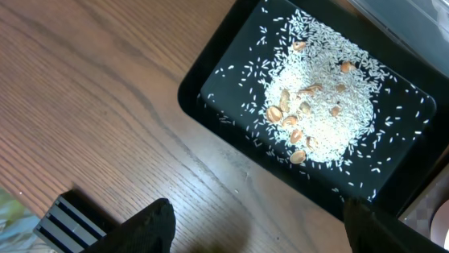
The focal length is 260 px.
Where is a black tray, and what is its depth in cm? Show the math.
Location: (409, 172)
Opposite edges: (276, 175), (376, 27)
Span in the image = sqrt((376 - 276)**2 + (175 - 27)**2) = 179 px
True span ~ 20.1 cm
Distance = focal length * true span / span in the image = 260 * 20.1 / 179 = 29.2 cm
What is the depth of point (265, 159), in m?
0.315
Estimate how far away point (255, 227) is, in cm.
32.6
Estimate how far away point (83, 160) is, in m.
0.337
